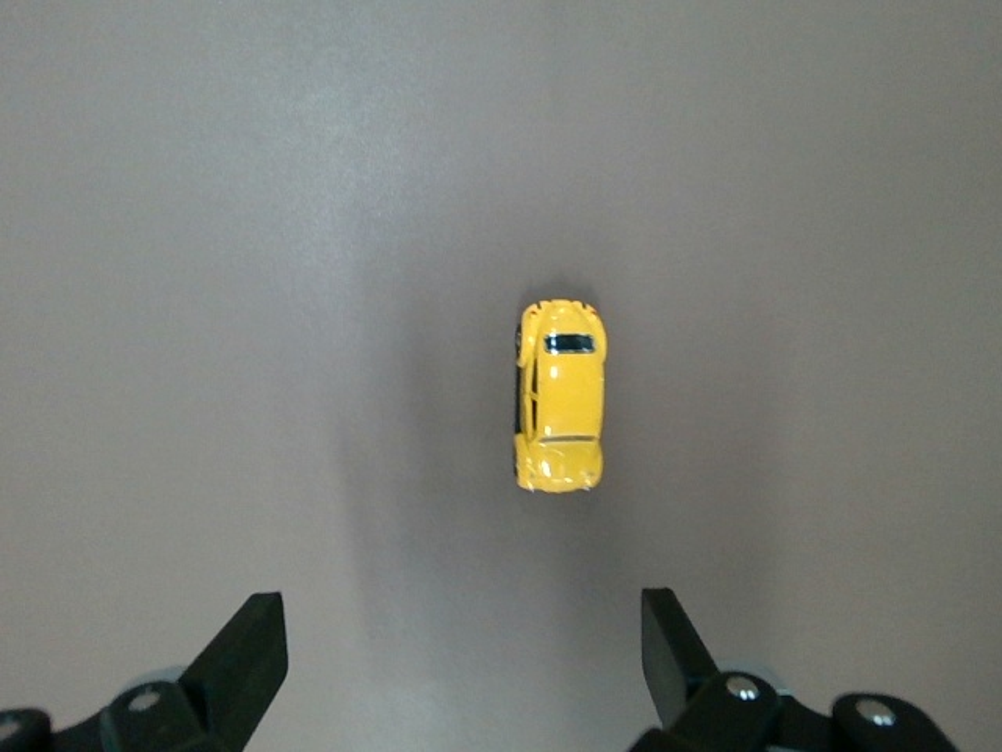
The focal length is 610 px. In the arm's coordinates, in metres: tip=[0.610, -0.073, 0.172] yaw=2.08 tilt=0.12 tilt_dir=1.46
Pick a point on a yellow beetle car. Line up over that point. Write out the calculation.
Yellow beetle car: at (561, 332)
Going straight down, the gripper lands at: (452, 426)
Gap right in the picture ~ 0.058 m
Gap up in the picture ~ 0.054 m
Picture right, in the arm's axes = (cos(yaw), sin(yaw)) = (cos(2.08), sin(2.08)) = (-0.487, 0.873)
Picture up, in the arm's axes = (-sin(yaw), cos(yaw)) = (-0.873, -0.487)
Move = gap right * picture right + gap up * picture up = 0.058 * (-0.487, 0.873) + 0.054 * (-0.873, -0.487) = (-0.075, 0.024) m
Goal = tip + move = (0.610, -0.073) + (-0.075, 0.024) = (0.535, -0.049) m
Length of the move = sqrt((-0.075)**2 + 0.024**2) = 0.079 m
Lined up before the move (within 0.02 m)? 0.079 >= 0.02, so no
